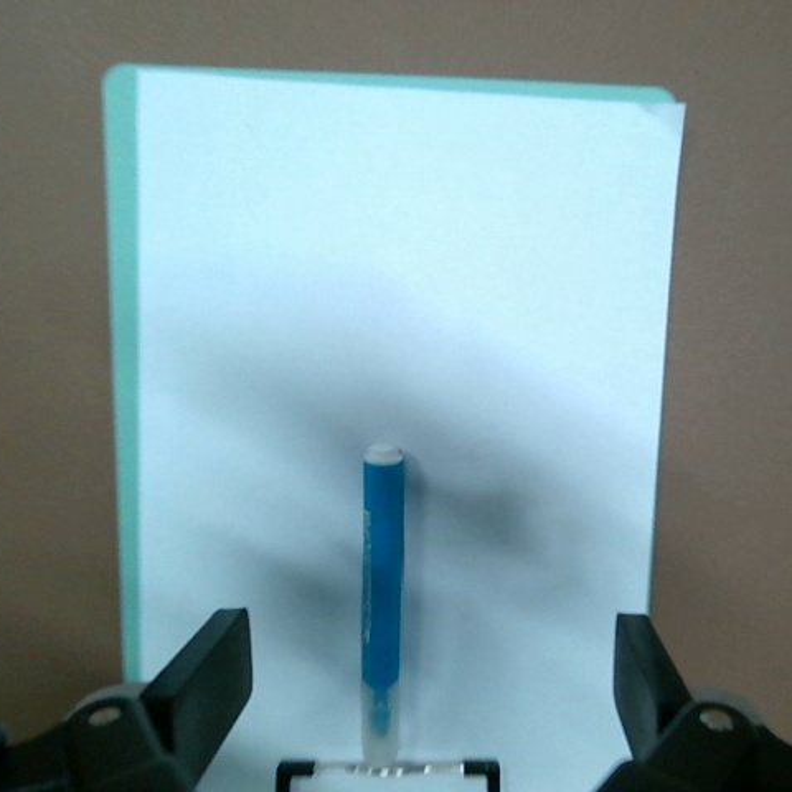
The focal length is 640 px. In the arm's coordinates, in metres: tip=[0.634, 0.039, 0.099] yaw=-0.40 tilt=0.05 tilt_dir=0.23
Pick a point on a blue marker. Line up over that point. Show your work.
Blue marker: pixel (383, 461)
Where the gripper would land: (442, 522)
Offset right in the picture ≈ -0.022 m
Offset up in the picture ≈ 0.027 m
Picture right, in the arm's axes = (cos(yaw), sin(yaw)) = (cos(-0.40), sin(-0.40)) = (0.921, -0.389)
Picture up, in the arm's axes = (-sin(yaw), cos(yaw)) = (0.389, 0.921)
Move = offset right × picture right + offset up × picture up = -0.022 × (0.921, -0.389) + 0.027 × (0.389, 0.921) = (-0.010, 0.033) m
New position = tip + move = (0.634, 0.039) + (-0.010, 0.033) = (0.624, 0.072) m
Distance to move = √((-0.010)² + 0.033²) = 0.034 m
Already lined up (within 0.02 m)? 0.034 ≥ 0.02, so no
